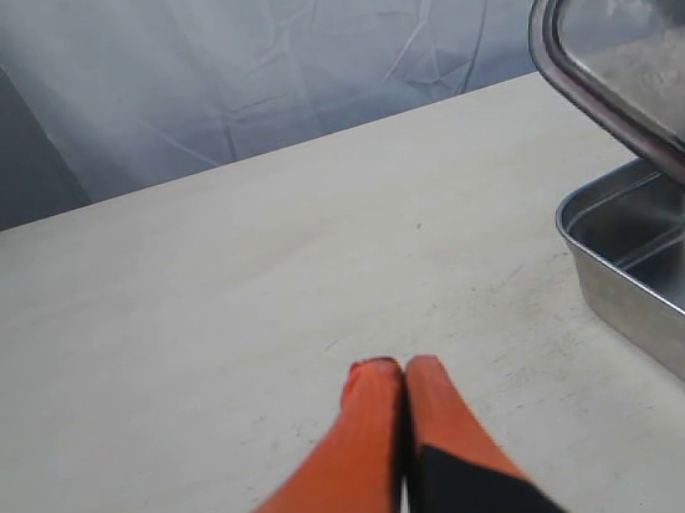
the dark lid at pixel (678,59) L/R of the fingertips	Right.
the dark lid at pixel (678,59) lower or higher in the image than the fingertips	Higher.
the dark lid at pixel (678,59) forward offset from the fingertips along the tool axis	182 millimeters.
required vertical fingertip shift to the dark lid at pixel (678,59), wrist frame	Up by 52 millimeters.
